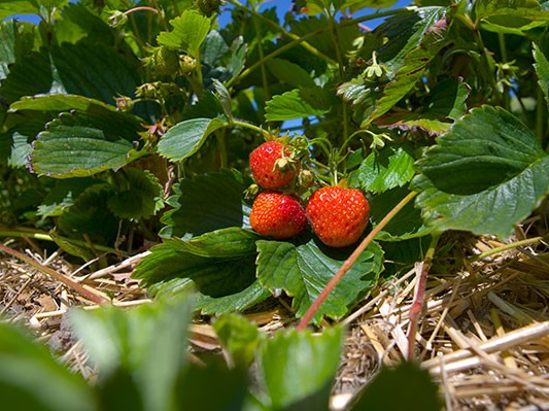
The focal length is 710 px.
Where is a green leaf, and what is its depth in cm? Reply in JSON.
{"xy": [484, 174], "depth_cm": 35.3}
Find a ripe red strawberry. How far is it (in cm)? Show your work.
Position in the image: (338, 214)
Edges: (310, 197), (363, 231)
Span in the image = √((363 − 310)² + (231 − 197)²) = 63 px
Actual span ≈ 3.4 cm
Distance from the camera = focal length × actual span / span in the image = 710 × 3.4 / 63 = 38.3 cm
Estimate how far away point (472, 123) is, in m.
0.358
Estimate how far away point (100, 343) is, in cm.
23.5
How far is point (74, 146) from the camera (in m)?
0.460
